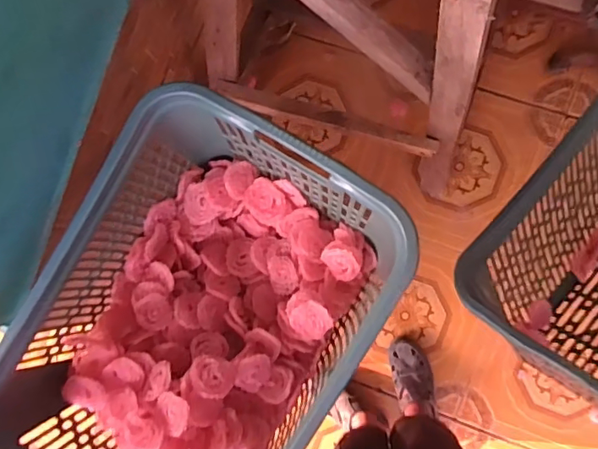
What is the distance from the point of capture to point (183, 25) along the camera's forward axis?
0.987 meters

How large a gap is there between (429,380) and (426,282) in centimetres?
23.8

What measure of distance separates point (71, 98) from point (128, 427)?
0.487 m

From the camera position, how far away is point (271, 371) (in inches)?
31.90

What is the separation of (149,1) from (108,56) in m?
0.132

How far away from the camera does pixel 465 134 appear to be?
1.304m

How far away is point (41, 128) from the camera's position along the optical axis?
0.683 metres

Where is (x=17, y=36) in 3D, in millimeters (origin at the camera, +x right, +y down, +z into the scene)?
(-328, -217, 601)

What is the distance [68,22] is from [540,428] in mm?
1300

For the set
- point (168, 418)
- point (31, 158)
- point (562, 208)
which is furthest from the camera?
point (562, 208)

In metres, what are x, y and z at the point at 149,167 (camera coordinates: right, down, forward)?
(-0.220, -0.081, 0.750)

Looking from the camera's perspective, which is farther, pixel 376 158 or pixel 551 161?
pixel 376 158

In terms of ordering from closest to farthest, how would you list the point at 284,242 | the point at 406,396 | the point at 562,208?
the point at 284,242, the point at 562,208, the point at 406,396

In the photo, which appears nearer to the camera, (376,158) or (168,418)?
(168,418)

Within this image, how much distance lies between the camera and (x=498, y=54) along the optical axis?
1.307 m

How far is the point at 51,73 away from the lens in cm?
67.1

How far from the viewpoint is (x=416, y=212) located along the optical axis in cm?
129.6

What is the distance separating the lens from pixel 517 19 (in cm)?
127.4

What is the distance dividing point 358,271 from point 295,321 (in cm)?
12.7

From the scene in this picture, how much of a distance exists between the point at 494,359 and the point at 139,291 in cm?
88.1

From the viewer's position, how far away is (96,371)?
0.798 metres

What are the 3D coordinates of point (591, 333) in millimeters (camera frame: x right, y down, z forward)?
(549, 208, 987)

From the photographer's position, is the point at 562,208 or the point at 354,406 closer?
the point at 562,208
